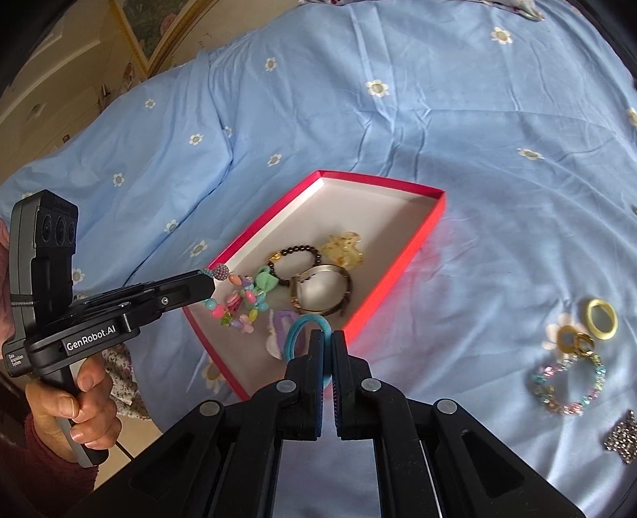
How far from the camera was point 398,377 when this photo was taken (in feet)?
0.510

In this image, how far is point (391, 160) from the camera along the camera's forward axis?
412 millimetres

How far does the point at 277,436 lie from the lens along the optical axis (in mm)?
60

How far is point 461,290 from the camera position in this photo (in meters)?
0.185

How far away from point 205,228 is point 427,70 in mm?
605

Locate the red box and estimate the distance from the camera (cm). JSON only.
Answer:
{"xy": [433, 220], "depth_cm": 23.8}

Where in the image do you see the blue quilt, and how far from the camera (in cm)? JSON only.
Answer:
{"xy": [459, 129], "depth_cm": 35.8}

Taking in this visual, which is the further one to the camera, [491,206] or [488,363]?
[491,206]

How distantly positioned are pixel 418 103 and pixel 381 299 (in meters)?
0.424

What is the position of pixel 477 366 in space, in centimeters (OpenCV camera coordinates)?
(10.9, 7.3, 13.3)

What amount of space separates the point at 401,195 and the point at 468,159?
0.138 meters

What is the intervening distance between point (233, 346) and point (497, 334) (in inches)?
9.57

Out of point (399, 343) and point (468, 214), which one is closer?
point (399, 343)

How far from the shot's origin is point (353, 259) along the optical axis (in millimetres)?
249

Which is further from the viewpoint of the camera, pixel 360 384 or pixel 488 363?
pixel 488 363

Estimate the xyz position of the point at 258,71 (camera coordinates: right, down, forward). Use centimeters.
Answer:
(-17.8, -54.9, 55.6)

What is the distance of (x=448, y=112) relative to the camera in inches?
14.57

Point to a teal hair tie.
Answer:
(302, 322)

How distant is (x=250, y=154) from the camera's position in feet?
2.324

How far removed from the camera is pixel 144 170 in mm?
619
